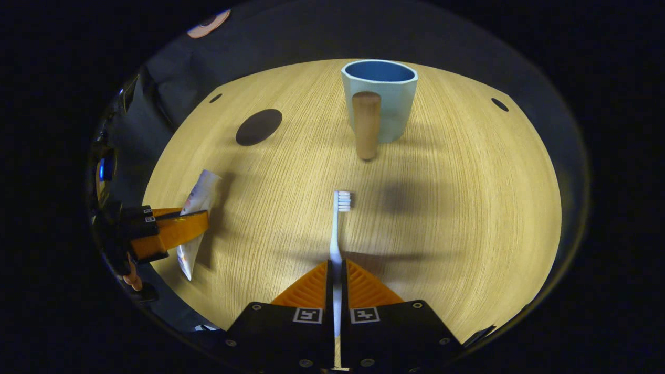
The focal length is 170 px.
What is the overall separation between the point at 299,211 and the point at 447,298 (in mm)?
197

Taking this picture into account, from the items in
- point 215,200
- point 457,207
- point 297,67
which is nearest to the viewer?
point 457,207

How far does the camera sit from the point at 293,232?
0.166m

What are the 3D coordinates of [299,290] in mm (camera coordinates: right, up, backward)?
(-22, -77, -91)

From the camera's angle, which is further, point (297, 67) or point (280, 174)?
point (297, 67)

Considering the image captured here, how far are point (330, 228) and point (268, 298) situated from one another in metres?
0.118

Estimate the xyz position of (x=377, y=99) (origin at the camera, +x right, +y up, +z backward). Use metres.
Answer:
(0.031, 0.070, -0.101)

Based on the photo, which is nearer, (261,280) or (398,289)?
(398,289)

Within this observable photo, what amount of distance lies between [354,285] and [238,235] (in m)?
0.152

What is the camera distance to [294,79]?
30.9 cm

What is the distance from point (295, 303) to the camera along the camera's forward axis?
7.4 cm

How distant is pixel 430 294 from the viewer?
0.113 m

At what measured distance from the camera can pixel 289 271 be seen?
0.149m

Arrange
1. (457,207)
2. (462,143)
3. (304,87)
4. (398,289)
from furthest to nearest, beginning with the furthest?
(304,87), (462,143), (457,207), (398,289)

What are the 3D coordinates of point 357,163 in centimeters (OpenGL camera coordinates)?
(2.8, 3.0, -18.6)

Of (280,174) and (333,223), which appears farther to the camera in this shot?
(280,174)

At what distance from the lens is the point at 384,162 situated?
18.1 cm

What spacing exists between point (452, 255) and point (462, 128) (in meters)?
0.200

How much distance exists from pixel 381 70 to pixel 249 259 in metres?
0.295

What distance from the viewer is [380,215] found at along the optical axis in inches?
6.22

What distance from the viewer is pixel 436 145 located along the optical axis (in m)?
0.178

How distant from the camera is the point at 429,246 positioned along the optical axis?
13.5 centimetres

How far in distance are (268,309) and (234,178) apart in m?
0.203
